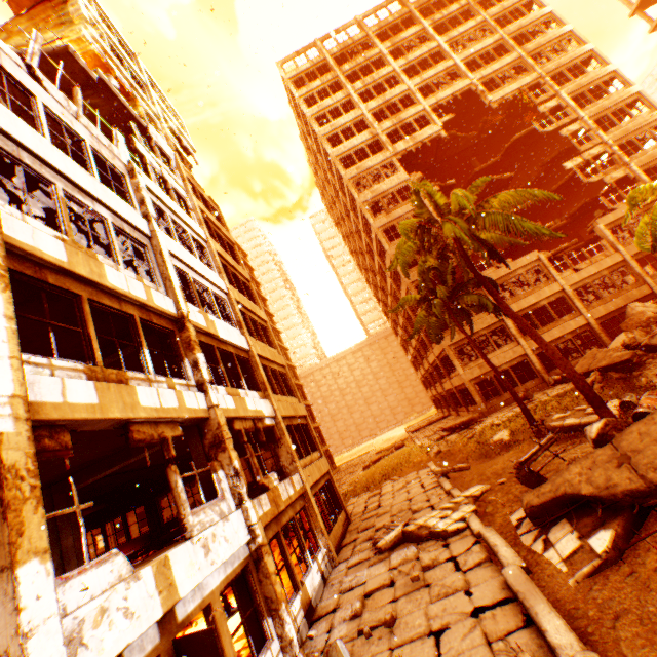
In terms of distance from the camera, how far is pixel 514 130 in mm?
36094

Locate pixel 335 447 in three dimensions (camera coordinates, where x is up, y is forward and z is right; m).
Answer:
(-24.70, 68.44, 1.39)

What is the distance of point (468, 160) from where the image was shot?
37344 mm

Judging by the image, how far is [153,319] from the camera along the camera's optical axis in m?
8.39

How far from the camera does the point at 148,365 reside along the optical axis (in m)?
7.34

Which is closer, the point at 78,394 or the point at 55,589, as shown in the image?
the point at 55,589

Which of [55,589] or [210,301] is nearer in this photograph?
[55,589]

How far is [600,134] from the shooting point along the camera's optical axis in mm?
27500

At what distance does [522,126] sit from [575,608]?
44240 millimetres

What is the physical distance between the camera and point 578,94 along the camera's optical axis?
29.0 metres

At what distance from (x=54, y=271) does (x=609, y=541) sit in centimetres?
1102

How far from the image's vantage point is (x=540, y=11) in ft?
104

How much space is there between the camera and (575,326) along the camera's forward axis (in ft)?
79.8

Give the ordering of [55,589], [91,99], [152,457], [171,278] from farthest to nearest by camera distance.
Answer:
[91,99] → [152,457] → [171,278] → [55,589]

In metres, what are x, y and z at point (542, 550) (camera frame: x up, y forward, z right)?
(-4.64, 6.86, 4.47)

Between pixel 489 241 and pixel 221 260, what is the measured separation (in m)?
13.9

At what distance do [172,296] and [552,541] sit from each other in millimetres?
11062

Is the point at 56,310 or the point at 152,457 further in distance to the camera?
the point at 152,457

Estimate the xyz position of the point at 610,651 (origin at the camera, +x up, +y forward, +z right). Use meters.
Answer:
(-4.10, 4.18, 3.58)

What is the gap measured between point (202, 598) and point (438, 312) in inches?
483

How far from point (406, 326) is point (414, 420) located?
23.1 meters

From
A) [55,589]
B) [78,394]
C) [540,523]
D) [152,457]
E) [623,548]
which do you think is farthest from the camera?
[152,457]

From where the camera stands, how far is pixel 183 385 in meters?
8.24
